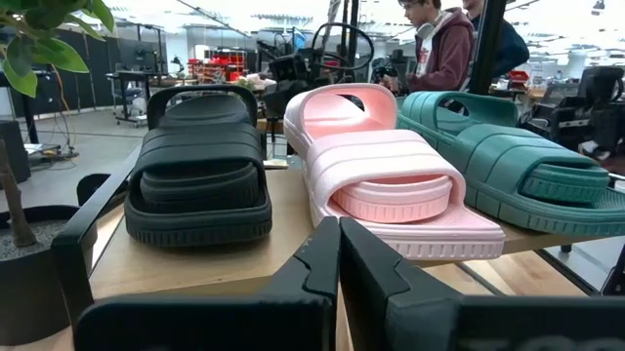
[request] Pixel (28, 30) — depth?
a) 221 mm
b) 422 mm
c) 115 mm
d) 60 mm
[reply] a
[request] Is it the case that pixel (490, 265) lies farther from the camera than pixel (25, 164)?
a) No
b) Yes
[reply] a
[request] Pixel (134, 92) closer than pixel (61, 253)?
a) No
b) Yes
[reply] a
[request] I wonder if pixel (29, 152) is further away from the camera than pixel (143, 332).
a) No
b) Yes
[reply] b
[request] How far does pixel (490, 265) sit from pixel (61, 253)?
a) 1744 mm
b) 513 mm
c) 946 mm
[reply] b
